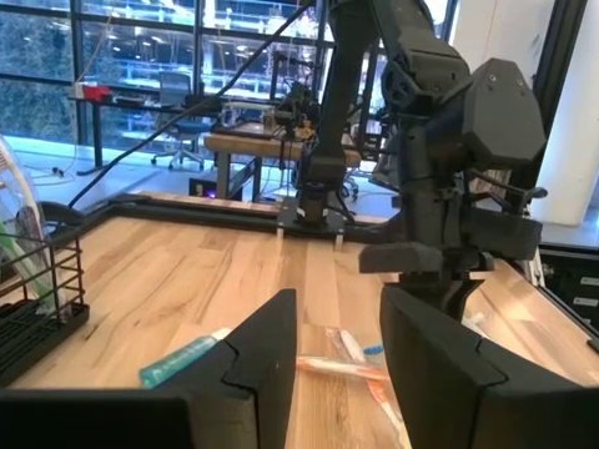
is the point at x=489, y=23 behind the point at x=340, y=227 depth-wise
(A) Yes
(B) No
-> A
Find the distance between the point at x=185, y=304 and the camera.
(A) 0.769 meters
(B) 0.476 meters
(C) 2.009 meters
(D) 1.243 meters
-> B
Find the real distance, not the image one, between the point at x=516, y=364 and the point at x=489, y=23.
(A) 4.793 meters
(B) 7.357 meters
-> A
